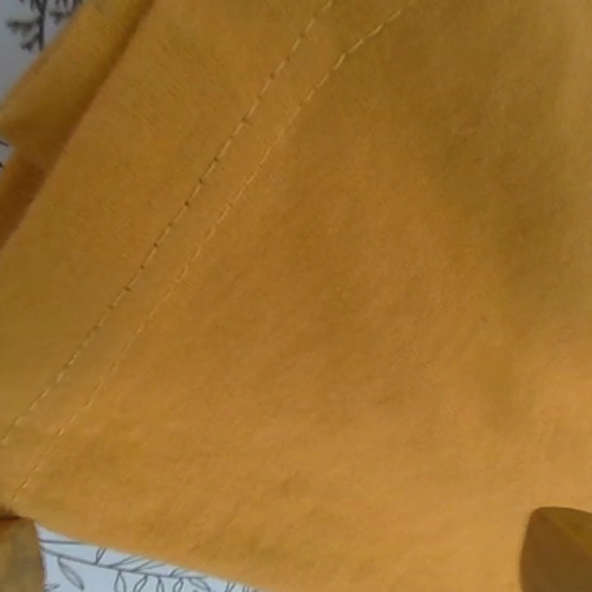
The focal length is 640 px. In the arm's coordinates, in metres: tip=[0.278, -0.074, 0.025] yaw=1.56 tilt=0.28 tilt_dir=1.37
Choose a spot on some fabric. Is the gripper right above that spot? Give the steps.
Fabric: pixel (402, 231)
Going straight down, the gripper lands at: (255, 475)
Offset right in the image ≈ 0.024 m
Offset up in the image ≈ 0.040 m
Image right, in the arm's axes = (cos(yaw), sin(yaw)) = (cos(1.56), sin(1.56)) = (0.011, 1.000)
Image up, in the arm's axes = (-sin(yaw), cos(yaw)) = (-1.000, 0.011)
Move = offset right · image right + offset up · image up = 0.024 · (0.011, 1.000) + 0.040 · (-1.000, 0.011) = (-0.040, 0.024) m
New position = tip + move = (0.278, -0.074) + (-0.040, 0.024) = (0.238, -0.050) m
Distance to move = √((-0.040)² + 0.024²) = 0.047 m
Lined up (within 0.02 m)? 0.047 ≥ 0.02, so no
